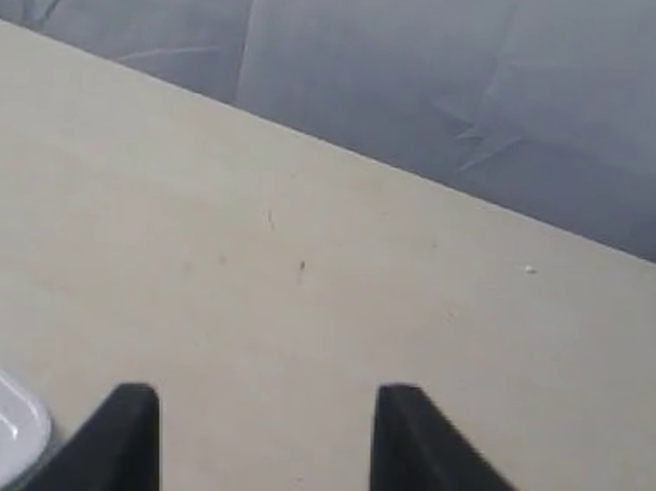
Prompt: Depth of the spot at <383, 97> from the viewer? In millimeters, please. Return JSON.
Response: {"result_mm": 867}

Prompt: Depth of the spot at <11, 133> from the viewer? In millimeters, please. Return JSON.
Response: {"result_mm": 640}

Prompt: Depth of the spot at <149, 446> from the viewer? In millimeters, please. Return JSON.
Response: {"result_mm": 102}

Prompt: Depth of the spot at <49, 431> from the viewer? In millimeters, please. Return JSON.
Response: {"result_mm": 431}

